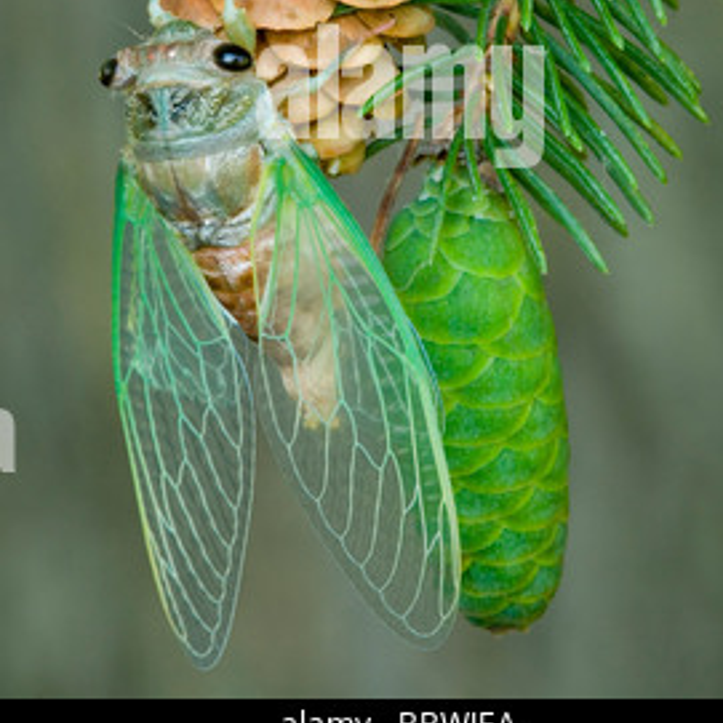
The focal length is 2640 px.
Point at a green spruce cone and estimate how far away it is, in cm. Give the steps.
Position in the image: (492, 393)
Opposite edges: (454, 174), (529, 622)
Size in the image = √((529 - 454)² + (622 - 174)²) = 454 px
Physical size ≈ 3.6 cm
Depth = focal length × physical size / size in the image = 2640 × 3.6 / 454 = 20.9 cm
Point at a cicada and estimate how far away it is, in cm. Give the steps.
Position in the image: (262, 353)
Opposite edges: (161, 22), (406, 636)
Size in the image = √((406 - 161)² + (636 - 22)²) = 661 px
Physical size ≈ 5.5 cm
Depth = focal length × physical size / size in the image = 2640 × 5.5 / 661 = 22.0 cm
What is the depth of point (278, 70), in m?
0.211
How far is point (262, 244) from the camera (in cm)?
22.1
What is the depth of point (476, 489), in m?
0.211
